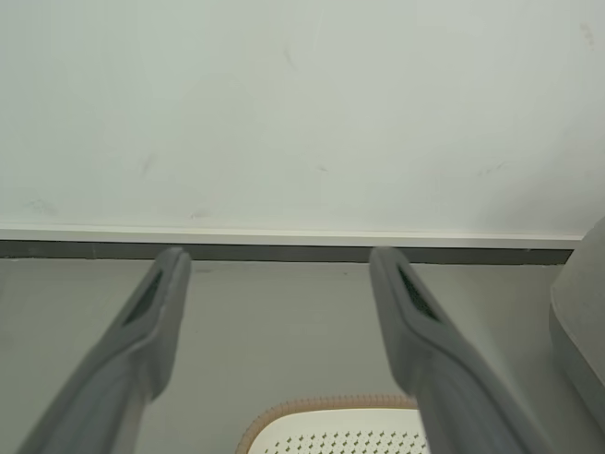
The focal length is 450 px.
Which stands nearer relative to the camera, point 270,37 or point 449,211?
point 270,37

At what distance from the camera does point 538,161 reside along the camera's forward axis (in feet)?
2.600

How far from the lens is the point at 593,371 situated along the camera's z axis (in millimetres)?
603

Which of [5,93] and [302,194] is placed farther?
[302,194]

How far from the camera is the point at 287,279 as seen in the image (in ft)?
2.675

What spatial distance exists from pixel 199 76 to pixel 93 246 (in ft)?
1.195

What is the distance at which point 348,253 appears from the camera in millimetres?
855

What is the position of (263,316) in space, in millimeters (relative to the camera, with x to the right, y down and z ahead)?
(-64, 146, 740)

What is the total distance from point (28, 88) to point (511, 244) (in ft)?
2.850

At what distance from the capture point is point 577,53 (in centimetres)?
68.5

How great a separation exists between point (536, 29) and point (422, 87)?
0.171 m

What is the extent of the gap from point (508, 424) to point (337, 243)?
763 mm

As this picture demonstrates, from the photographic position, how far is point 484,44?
65.8 centimetres

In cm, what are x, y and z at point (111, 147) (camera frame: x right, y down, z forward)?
(-29.4, -12.3, 67.2)

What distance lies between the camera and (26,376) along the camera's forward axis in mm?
594

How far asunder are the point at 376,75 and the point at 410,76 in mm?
52

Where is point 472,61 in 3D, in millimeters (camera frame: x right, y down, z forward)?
(248, -242, 671)

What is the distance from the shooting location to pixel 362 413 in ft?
1.551

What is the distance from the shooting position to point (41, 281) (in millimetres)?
731

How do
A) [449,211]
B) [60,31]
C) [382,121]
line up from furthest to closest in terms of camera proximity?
[449,211] → [382,121] → [60,31]

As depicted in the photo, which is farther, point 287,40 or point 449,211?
point 449,211

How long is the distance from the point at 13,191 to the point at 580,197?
99.1cm

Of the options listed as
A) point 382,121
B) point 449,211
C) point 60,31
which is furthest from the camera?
point 449,211
